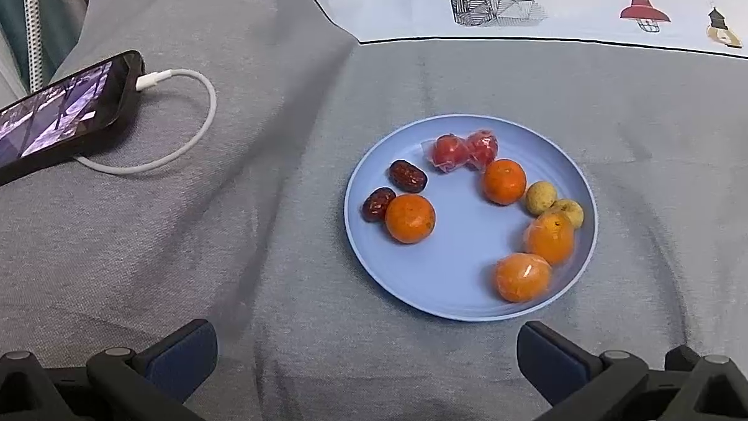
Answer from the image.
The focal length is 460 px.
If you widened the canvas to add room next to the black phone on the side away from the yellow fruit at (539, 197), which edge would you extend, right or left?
Left
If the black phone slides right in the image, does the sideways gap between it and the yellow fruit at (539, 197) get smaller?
Yes
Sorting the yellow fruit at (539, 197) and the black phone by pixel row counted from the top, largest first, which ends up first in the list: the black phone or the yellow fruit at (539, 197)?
The yellow fruit
